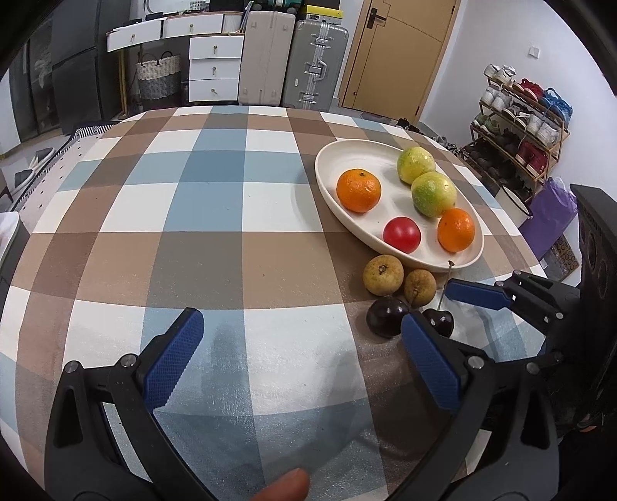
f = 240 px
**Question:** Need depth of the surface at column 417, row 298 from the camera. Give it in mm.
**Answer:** approx. 171mm

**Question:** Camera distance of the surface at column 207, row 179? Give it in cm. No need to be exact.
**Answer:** approx. 25cm

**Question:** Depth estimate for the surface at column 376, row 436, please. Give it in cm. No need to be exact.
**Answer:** approx. 11cm

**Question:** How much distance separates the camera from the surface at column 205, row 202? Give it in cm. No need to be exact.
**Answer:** approx. 22cm

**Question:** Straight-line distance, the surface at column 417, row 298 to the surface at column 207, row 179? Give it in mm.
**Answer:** approx. 242mm

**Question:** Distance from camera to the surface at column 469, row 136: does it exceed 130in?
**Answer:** no

